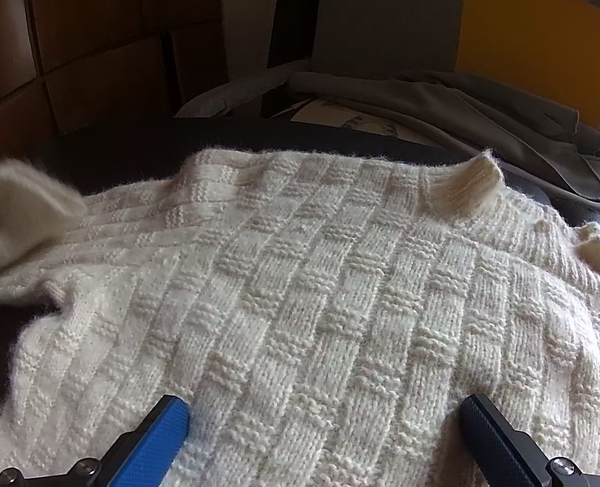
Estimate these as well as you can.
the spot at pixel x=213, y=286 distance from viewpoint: 147 mm
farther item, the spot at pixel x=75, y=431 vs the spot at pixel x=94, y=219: the spot at pixel x=94, y=219
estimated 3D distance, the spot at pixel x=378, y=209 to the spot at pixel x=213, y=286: 95 mm
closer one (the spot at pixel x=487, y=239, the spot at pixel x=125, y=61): the spot at pixel x=487, y=239
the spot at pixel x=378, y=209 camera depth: 175 mm
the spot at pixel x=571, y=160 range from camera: 466 mm
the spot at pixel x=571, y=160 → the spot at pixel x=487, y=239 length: 560 mm
